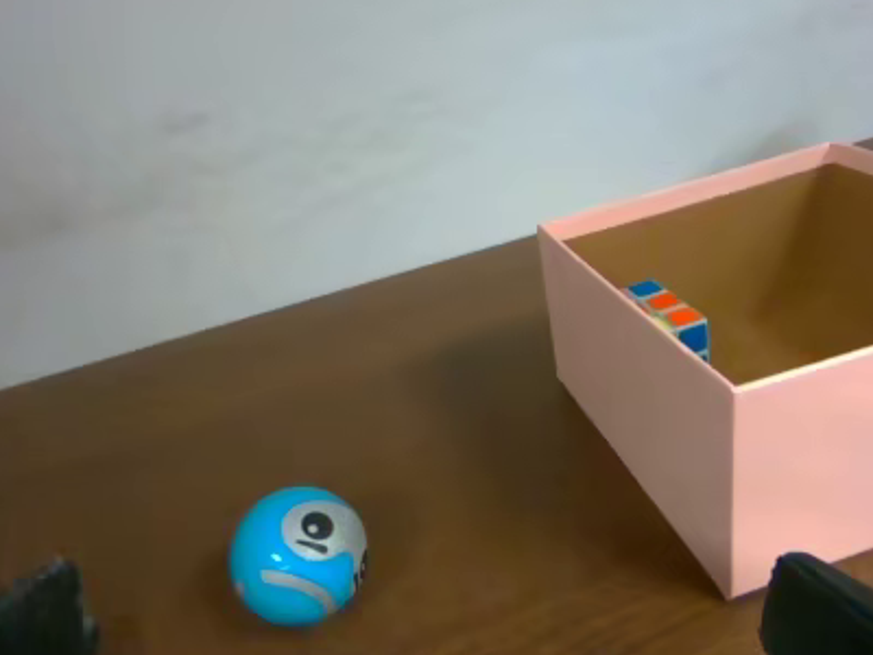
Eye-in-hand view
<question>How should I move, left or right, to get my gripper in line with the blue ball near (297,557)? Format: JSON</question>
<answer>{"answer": "left"}</answer>
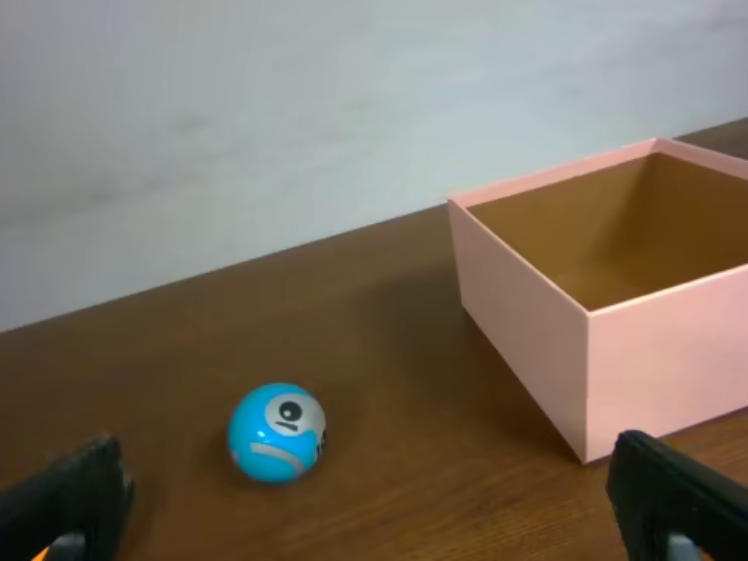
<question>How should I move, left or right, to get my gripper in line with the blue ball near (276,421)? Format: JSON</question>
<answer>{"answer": "left"}</answer>
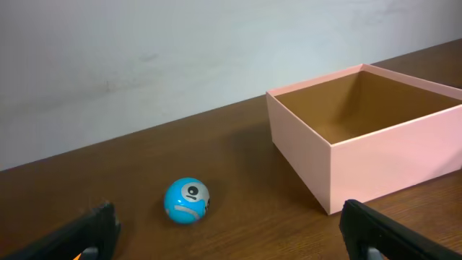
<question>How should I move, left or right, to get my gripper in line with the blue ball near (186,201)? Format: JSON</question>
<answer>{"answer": "left"}</answer>
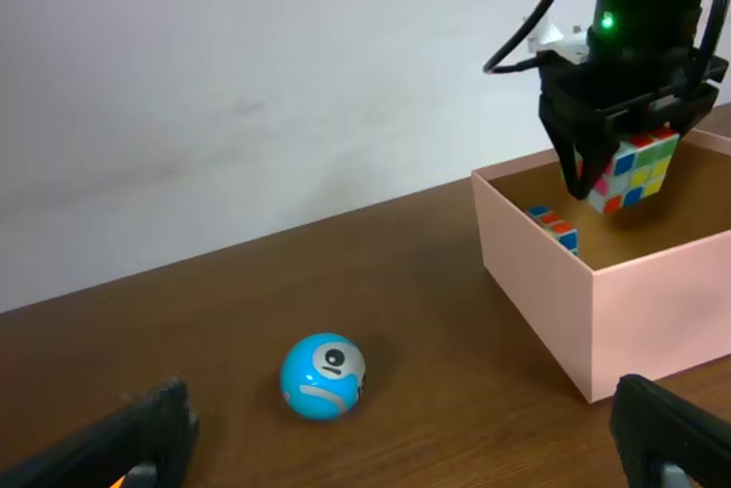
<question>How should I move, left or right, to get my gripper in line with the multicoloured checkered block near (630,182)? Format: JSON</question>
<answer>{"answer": "right"}</answer>
